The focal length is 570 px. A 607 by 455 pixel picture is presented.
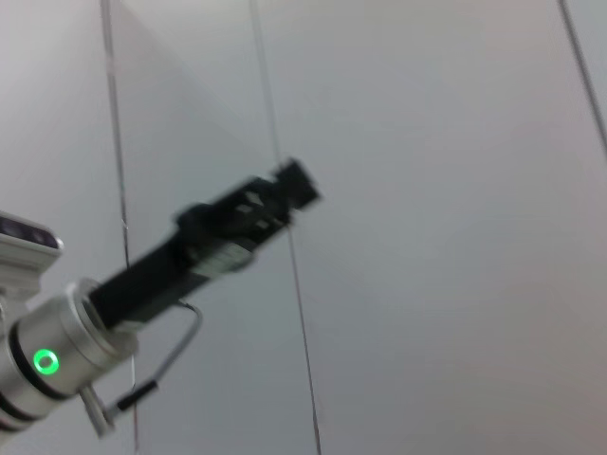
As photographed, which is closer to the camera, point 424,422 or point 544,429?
point 544,429

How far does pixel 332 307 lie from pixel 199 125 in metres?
0.39

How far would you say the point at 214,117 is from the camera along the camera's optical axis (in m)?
0.90

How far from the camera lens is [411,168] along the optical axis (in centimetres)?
65.6

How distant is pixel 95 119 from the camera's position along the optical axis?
1.05 m

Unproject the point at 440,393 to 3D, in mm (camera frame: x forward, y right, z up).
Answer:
(606, 137, -173)

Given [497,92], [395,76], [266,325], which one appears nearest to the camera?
[497,92]

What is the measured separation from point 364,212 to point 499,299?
192mm

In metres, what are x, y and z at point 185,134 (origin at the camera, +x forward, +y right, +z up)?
(0.943, -0.204, 0.155)

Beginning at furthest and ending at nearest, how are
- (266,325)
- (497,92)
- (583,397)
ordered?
(266,325) → (497,92) → (583,397)

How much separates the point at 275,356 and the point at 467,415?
278 millimetres

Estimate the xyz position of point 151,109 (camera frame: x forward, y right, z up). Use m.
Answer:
(1.016, -0.279, 0.210)

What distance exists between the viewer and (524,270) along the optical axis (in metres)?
0.56

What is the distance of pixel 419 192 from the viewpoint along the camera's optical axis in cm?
64.6

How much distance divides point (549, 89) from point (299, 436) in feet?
1.63

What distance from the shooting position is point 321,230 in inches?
29.06

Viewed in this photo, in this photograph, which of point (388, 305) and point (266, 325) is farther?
point (266, 325)

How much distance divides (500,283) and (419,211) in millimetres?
120

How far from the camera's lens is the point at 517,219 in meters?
0.57

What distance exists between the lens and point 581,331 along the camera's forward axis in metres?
0.52

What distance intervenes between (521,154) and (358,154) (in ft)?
0.66

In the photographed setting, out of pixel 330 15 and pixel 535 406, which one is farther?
pixel 330 15

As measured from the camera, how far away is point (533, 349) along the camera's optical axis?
549mm
